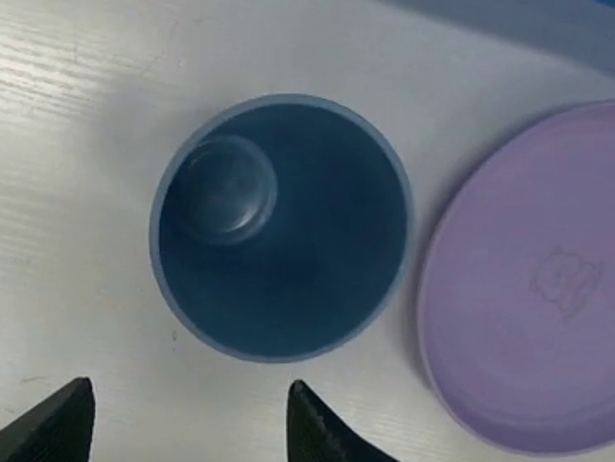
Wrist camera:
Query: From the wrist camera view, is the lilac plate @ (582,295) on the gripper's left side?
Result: No
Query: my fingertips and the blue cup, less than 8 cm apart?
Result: No
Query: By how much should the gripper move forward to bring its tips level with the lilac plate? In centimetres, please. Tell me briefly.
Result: Still 16.5 cm.
